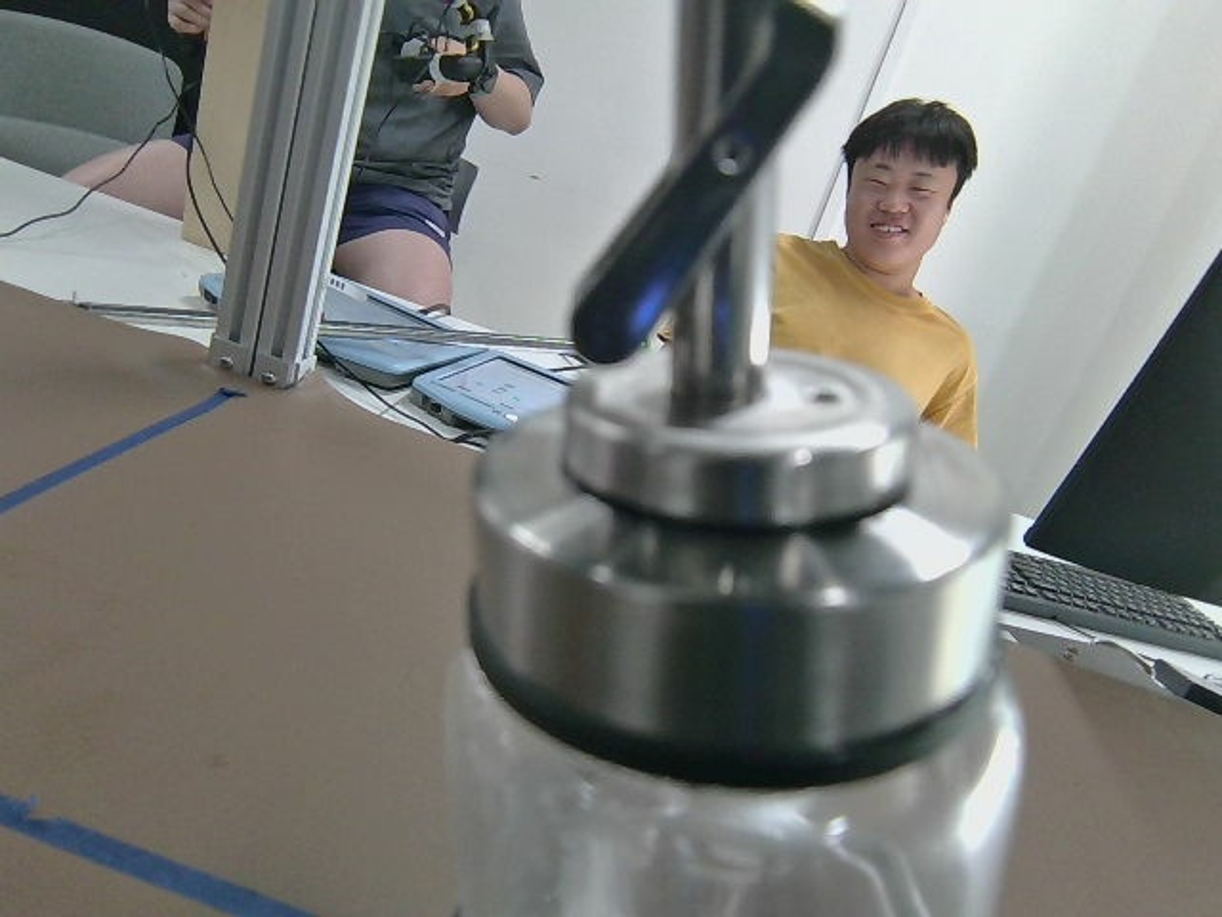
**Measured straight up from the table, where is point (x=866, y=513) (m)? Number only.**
0.183

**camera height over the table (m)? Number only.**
0.262

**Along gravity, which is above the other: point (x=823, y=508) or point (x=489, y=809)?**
point (x=823, y=508)

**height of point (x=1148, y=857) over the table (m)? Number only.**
0.000

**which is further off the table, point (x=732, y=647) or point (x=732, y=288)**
point (x=732, y=288)

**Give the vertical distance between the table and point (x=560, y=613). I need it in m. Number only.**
0.142

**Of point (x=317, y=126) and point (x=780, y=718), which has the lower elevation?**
point (x=780, y=718)

